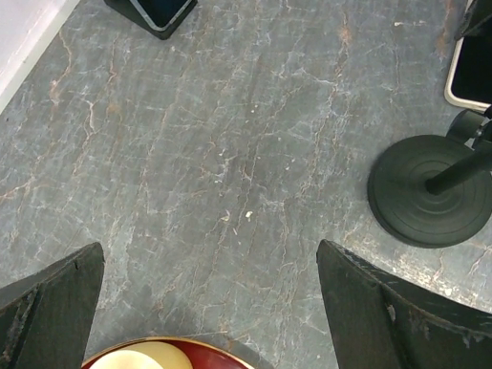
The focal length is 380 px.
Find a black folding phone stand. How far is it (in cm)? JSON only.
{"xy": [431, 183], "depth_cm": 34.1}
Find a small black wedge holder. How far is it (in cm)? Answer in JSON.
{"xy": [157, 1], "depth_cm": 41.4}
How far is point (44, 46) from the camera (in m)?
0.499
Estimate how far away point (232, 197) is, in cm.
40.8
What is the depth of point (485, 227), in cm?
35.4
